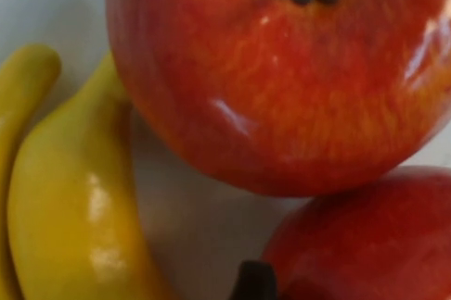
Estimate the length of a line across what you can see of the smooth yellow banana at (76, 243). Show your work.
True span: about 3.3 cm
Edge pixels: (15, 264), (139, 223)
Span in the image = sqrt((139 - 15)^2 + (264 - 223)^2) = 131 px
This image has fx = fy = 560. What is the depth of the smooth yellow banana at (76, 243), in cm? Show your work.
Distance from the camera = focal length * true span / span in the image = 560 * 3.3 / 131 = 14.1 cm
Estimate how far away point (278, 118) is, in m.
0.100
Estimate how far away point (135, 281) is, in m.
0.150
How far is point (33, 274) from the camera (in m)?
0.145
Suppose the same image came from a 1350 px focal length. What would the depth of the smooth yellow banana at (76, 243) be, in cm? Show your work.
Distance from the camera = focal length * true span / span in the image = 1350 * 3.3 / 131 = 34.0 cm
